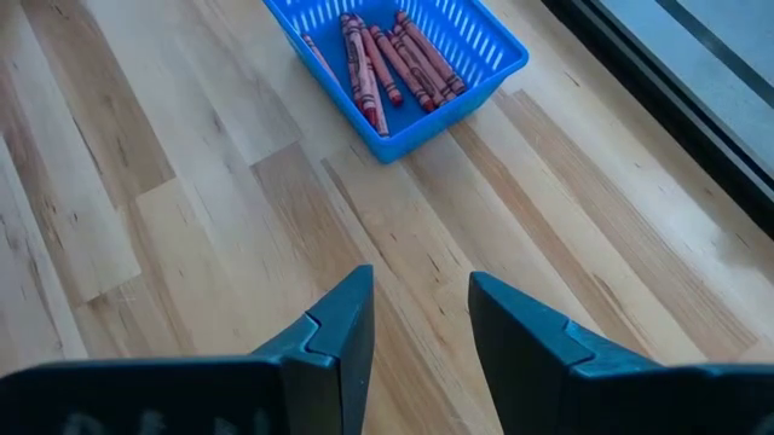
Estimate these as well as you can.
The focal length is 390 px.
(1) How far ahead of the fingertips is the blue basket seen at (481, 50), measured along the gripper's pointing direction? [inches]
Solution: 7.6 in
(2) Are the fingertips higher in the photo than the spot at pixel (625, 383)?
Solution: yes
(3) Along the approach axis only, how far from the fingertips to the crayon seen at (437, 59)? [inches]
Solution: 8.6 in
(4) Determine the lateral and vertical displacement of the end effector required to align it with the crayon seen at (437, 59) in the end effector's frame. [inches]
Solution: right 0.8 in; up 2.5 in
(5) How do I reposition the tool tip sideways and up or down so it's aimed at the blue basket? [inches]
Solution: right 1.9 in; up 2.7 in
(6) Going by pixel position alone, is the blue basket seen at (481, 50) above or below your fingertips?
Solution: above
